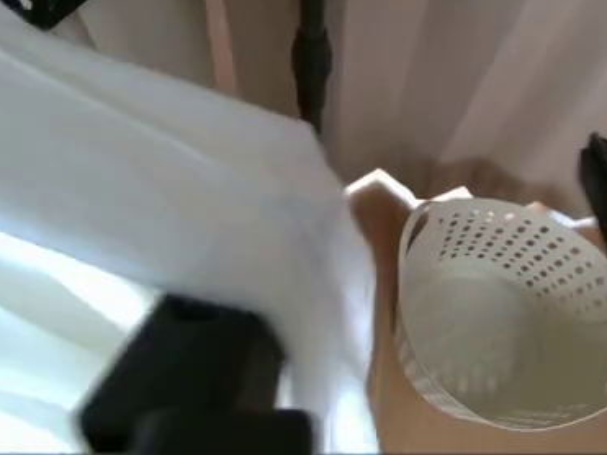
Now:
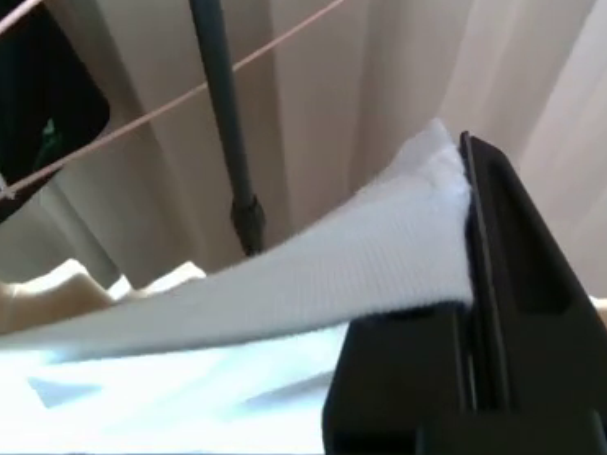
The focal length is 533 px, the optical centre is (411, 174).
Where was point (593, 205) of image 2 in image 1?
out of view
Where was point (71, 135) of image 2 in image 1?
out of view
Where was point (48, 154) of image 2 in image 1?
out of view
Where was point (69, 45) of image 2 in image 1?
out of view
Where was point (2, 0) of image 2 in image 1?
out of view
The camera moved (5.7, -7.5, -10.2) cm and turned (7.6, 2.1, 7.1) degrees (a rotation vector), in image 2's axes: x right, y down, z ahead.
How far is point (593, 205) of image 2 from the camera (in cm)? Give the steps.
In image 1: out of view, so can't triangulate
Estimated depth: about 107.8 cm
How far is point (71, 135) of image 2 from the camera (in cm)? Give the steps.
In image 1: out of view, so can't triangulate
Estimated depth: about 78.6 cm
